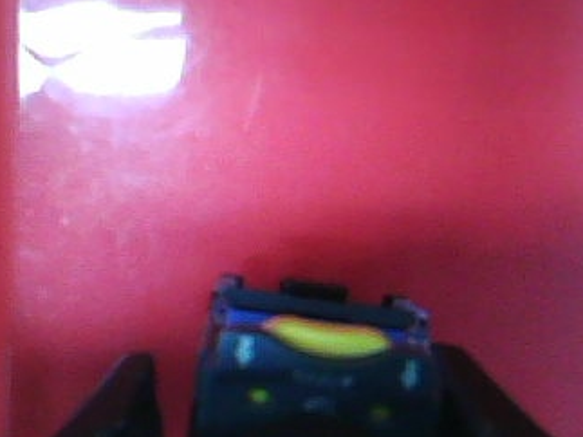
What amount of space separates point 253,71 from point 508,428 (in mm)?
66

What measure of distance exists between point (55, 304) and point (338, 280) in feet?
0.146

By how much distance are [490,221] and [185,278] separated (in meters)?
0.049

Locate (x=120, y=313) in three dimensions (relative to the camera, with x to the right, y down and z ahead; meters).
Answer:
(-0.027, 0.015, 0.141)

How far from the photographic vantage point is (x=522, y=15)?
134 mm

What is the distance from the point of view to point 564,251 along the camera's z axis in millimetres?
144

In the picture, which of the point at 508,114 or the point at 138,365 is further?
the point at 508,114

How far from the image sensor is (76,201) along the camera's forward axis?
0.136 meters

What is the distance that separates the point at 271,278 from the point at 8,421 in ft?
0.155

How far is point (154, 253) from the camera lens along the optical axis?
0.458ft

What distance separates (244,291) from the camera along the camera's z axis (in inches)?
4.28

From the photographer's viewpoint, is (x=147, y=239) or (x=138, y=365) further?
(x=147, y=239)

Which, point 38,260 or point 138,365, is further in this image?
point 38,260

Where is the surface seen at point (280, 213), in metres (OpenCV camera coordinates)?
(-0.002, -0.001, 0.139)

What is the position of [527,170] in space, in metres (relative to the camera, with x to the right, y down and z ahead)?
(0.037, -0.008, 0.140)

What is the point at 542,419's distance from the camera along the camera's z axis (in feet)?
0.493

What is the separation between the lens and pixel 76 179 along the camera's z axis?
0.135m

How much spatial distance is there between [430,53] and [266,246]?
1.55 inches

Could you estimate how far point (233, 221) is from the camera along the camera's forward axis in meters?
0.139

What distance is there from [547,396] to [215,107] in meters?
0.073

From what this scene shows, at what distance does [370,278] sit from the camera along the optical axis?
0.468ft
